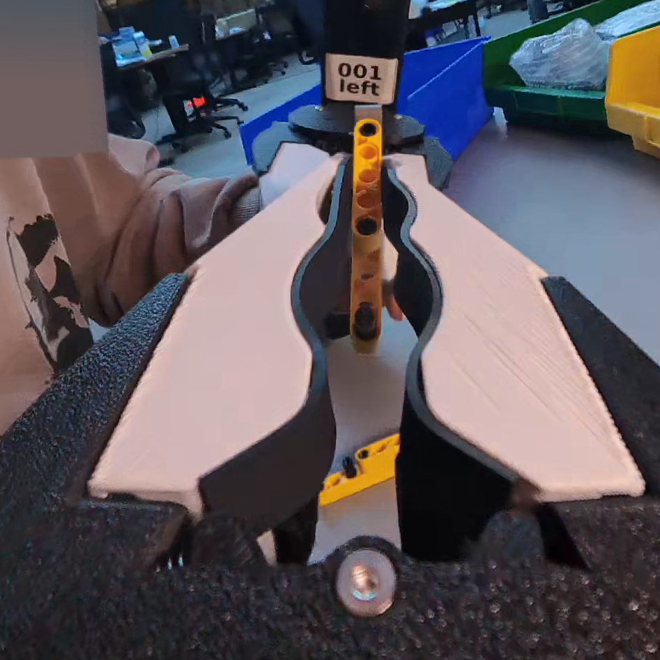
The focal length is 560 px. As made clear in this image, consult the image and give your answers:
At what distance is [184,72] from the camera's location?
14.756 feet

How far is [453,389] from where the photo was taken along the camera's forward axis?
0.077 metres

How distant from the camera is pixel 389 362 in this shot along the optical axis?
0.345 m

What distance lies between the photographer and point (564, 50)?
0.486 m

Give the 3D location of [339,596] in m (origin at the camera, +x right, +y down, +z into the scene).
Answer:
(0.001, 0.023, 0.057)

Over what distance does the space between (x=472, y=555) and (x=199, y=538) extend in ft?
0.093

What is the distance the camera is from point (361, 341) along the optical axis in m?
0.146

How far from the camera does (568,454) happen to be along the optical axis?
0.070m

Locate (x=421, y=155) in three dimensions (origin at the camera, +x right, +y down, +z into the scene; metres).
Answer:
(0.047, -0.088, 0.262)

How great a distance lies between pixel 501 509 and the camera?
0.070 meters

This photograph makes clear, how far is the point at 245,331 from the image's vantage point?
8.7 cm

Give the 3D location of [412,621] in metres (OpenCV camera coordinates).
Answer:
(0.008, 0.025, 0.055)

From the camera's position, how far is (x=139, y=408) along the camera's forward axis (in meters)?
0.078
